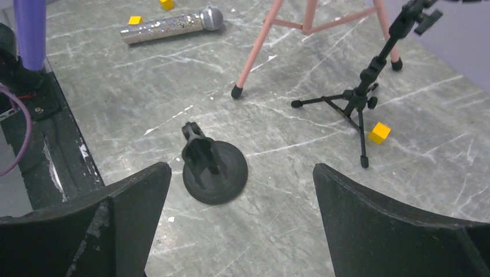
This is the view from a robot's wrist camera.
fingertips to the stand at x=412, y=14 along approach axis (inches): 7
the stand at x=412, y=14 horizontal side vs hand: right
